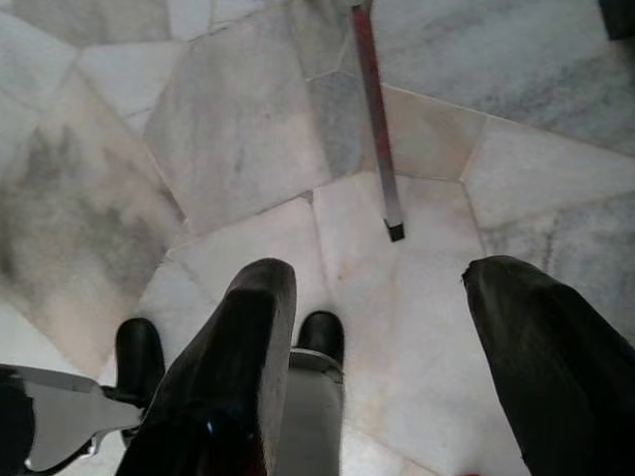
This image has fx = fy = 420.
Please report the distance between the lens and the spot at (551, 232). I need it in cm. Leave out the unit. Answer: 62.5
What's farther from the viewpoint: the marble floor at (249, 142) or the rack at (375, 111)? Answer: marble floor
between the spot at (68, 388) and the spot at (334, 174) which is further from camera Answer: spot at (334, 174)
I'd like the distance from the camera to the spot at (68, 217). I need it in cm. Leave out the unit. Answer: 68.7
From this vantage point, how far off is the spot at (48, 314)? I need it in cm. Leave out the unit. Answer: 67.6
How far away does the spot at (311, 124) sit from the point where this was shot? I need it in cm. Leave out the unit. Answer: 66.6
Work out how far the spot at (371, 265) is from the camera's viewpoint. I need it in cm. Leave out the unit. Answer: 63.9
